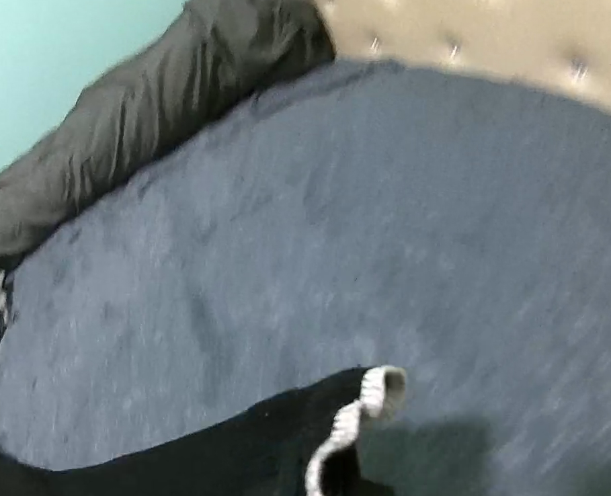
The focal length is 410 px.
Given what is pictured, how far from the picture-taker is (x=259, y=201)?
0.460m

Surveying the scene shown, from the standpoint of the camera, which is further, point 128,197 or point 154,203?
point 128,197

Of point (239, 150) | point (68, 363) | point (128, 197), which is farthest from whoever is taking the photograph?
point (128, 197)

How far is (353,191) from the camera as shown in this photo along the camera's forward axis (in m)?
0.384

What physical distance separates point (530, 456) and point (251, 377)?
0.179 meters

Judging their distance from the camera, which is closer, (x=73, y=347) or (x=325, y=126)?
(x=73, y=347)

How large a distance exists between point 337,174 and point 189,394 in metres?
0.262

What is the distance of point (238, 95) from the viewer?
0.805m

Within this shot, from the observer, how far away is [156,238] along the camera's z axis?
0.511 meters

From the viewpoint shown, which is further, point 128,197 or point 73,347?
point 128,197

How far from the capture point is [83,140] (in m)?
0.755

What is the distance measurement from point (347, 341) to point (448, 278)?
75 millimetres

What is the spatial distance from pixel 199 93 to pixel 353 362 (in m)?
0.699

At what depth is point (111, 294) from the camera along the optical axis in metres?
0.454

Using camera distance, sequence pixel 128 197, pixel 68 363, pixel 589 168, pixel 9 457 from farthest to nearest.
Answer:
pixel 128 197 → pixel 68 363 → pixel 9 457 → pixel 589 168

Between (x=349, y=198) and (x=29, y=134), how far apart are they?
1005 mm

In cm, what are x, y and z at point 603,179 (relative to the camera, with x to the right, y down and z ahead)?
(21.9, -6.6, 24.9)

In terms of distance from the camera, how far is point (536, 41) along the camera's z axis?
1.181 ft

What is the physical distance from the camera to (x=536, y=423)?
0.153 meters

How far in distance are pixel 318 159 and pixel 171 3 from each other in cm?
83.3

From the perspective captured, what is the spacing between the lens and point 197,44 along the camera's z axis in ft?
2.410

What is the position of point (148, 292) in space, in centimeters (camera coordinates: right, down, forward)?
(-16.6, 4.2, 41.5)

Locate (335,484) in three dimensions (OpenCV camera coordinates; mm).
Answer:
(7, 54, 84)
